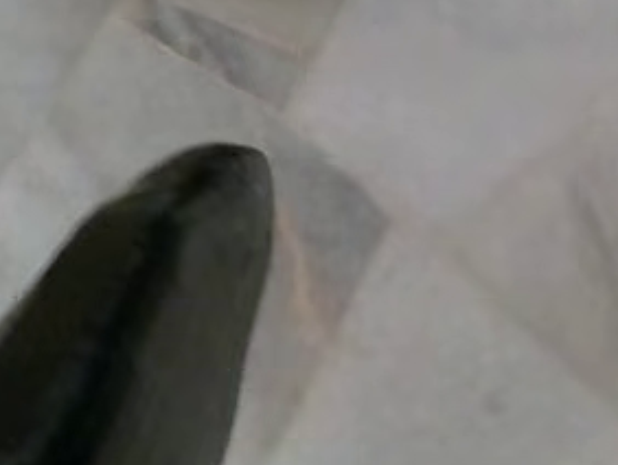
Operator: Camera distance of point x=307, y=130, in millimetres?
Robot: 754 millimetres
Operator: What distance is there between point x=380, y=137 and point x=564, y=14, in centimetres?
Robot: 18.6 centimetres
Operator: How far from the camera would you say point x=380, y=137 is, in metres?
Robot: 0.731 metres
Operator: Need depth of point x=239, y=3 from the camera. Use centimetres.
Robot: 80.6 centimetres
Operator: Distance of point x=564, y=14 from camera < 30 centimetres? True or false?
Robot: false
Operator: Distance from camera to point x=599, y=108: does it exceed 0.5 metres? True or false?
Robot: true
